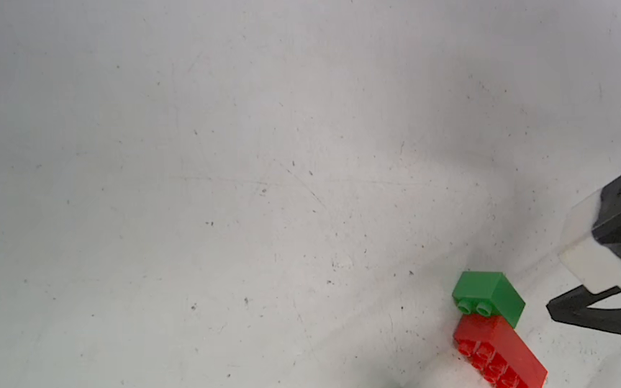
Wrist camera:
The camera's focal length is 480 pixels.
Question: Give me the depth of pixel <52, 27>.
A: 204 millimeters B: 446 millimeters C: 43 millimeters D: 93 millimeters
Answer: A

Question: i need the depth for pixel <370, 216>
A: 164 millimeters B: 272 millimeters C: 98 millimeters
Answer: B

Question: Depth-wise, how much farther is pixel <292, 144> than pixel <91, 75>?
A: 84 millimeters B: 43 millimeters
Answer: B

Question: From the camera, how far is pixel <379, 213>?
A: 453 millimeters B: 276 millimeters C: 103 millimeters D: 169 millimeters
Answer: B

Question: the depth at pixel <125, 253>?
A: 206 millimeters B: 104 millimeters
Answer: A

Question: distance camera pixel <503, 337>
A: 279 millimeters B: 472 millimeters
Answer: A

